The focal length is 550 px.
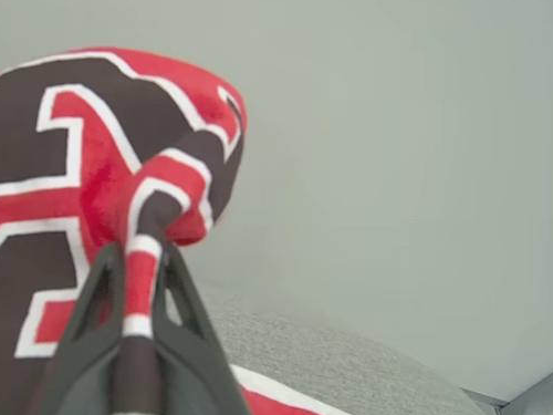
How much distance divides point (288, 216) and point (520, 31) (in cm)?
26.4

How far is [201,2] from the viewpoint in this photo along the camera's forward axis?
1.514 feet

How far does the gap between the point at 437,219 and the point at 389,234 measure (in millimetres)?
50

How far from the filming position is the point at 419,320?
2.525ft

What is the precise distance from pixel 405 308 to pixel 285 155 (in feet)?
0.95

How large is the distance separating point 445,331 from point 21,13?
0.64 meters

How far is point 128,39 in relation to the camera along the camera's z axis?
0.47 meters

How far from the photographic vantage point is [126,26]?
462 millimetres

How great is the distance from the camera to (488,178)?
63.2 centimetres

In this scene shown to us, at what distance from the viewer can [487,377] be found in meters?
0.86

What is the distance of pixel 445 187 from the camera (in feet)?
2.07

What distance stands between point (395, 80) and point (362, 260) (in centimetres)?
22.8

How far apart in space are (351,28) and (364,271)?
0.30 m

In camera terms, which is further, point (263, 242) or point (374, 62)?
point (263, 242)

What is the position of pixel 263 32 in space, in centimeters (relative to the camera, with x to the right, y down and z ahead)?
(-1.1, -15.1, 48.9)

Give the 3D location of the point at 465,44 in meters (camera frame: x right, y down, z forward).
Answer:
(0.156, -0.140, 0.531)

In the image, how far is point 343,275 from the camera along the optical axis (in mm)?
697

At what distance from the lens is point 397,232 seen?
26.19 inches

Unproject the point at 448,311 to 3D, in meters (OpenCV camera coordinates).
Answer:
(0.206, 0.130, 0.763)
